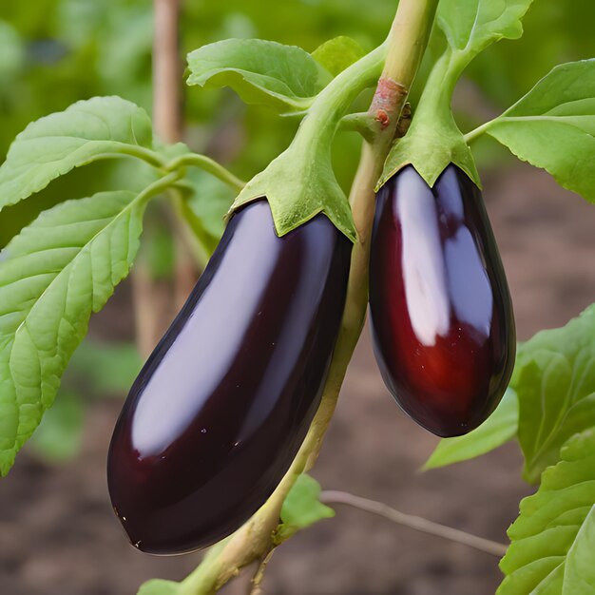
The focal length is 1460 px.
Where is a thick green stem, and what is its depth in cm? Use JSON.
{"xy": [338, 100], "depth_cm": 61.5}
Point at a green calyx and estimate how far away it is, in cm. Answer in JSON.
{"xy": [312, 159], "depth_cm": 60.5}
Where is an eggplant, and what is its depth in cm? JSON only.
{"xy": [230, 385], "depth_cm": 57.0}
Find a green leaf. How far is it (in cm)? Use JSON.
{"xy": [259, 71], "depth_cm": 65.4}
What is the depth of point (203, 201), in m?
0.809
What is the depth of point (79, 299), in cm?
66.4
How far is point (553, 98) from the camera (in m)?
0.667
